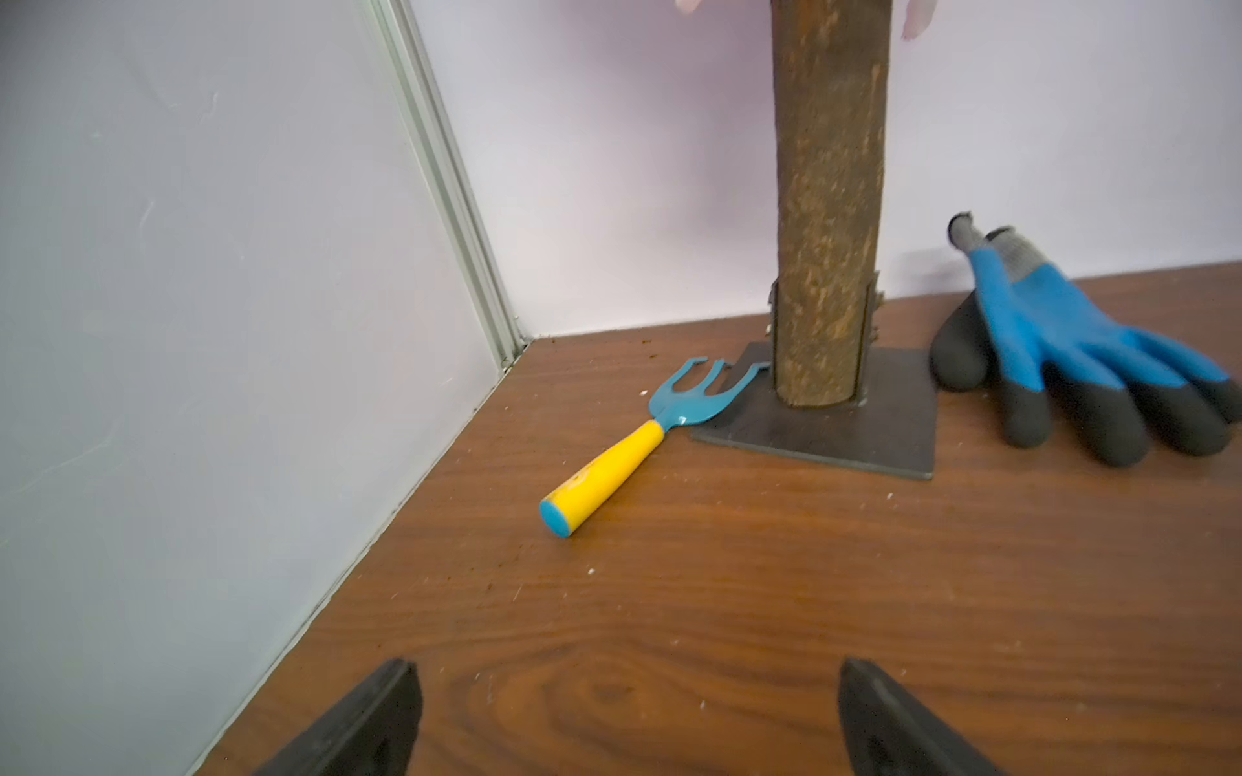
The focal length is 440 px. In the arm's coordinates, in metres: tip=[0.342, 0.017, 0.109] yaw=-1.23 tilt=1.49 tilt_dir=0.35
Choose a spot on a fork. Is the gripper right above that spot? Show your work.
Fork: at (625, 443)
Going straight down, the gripper lands: below the image
Offset right in the image ≈ -0.009 m
Offset up in the image ≈ 0.192 m
Image right, in the arm's axes = (cos(yaw), sin(yaw)) = (cos(-1.23), sin(-1.23)) = (0.334, -0.942)
Image up, in the arm's axes = (-sin(yaw), cos(yaw)) = (0.942, 0.334)
Move = offset right · image right + offset up · image up = -0.009 · (0.334, -0.942) + 0.192 · (0.942, 0.334) = (0.178, 0.073) m
Goal = tip + move = (0.342, 0.017) + (0.178, 0.073) = (0.520, 0.090) m
Length of the move = √(0.178² + 0.073²) = 0.192 m
Lined up (within 0.02 m)? 0.192 ≥ 0.02, so no
